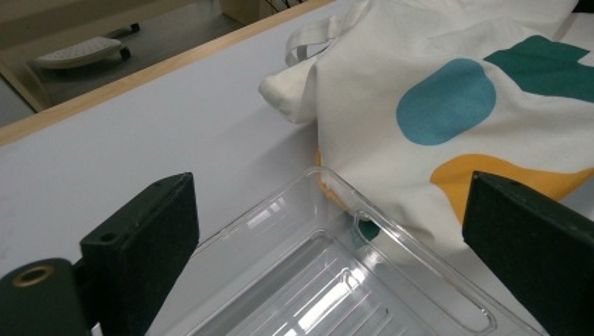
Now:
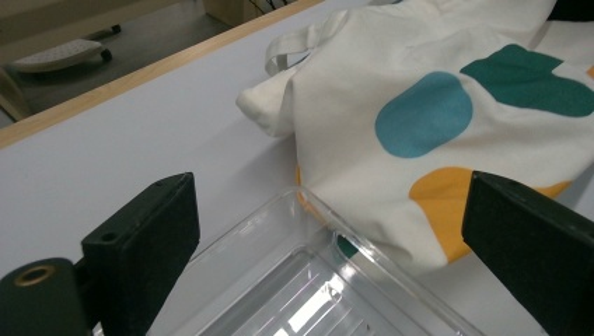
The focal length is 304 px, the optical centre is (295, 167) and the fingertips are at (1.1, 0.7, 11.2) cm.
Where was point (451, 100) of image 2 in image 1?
[474, 87]
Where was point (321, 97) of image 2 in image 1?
[344, 82]
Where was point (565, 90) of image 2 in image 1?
[592, 78]
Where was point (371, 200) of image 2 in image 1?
[393, 185]
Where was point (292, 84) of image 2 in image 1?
[315, 70]
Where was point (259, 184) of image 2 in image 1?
[279, 169]
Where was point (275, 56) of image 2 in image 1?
[295, 48]
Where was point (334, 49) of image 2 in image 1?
[356, 37]
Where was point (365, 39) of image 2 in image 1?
[387, 27]
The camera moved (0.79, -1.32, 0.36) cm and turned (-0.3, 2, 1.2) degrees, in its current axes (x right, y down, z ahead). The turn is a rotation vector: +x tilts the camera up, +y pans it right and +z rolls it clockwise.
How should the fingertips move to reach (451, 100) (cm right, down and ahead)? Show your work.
Same point in image 1: (474, 87)
Lens distortion: small
With the camera's turn undone = (474, 87) rotated by (0.3, -2, -1.2) degrees = (459, 83)
Shift in y = 83 − 100 = -17 px
Pixels from centre = 83 − 167 = -84 px
Depth = (focal length × move down − pixels from centre × move ahead) ÷ shift = (304 × (-1.32) − (-84) × 0.36) ÷ (-17) = (-401.28 − (-30.24)) ÷ (-17) = -371.04 ÷ (-17) = 21.8 cm
Right of the camera = (x − centre x) × depth ÷ focal length = (451 − 295) × 21.8 ÷ 304 = 11.2 cm
Down from the camera = (y − centre y) × depth ÷ focal length = (100 − 167) × 21.8 ÷ 304 = -4.8 cm
Offset = (right, down, depth) − fingertips = (11.2, -4.8, 21.8) − (1.1, 0.7, 11.2) = (10.1, -5.5, 10.6) cm
Between the fingers? no
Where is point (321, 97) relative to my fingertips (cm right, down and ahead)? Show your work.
Same point in image 1: (344, 82)
Lens distortion: small
With the camera's turn undone = (344, 82) rotated by (0.3, -2, -1.2) degrees = (331, 80)
Shift in y = 80 − 97 = -17 px
Pixels from centre = 80 − 167 = -87 px
Depth = (focal length × move down − pixels from centre × move ahead) ÷ shift = (304 × (-1.32) − (-87) × 0.36) ÷ (-17) = (-401.28 − (-31.32)) ÷ (-17) = -369.96 ÷ (-17) = 21.8 cm
Right of the camera = (x − centre x) × depth ÷ focal length = (321 − 295) × 21.8 ÷ 304 = 1.9 cm
Down from the camera = (y − centre y) × depth ÷ focal length = (97 − 167) × 21.8 ÷ 304 = -5.0 cm
Offset = (right, down, depth) − fingertips = (1.9, -5.0, 21.8) − (1.1, 0.7, 11.2) = (0.8, -5.7, 10.6) cm
Between the fingers? no
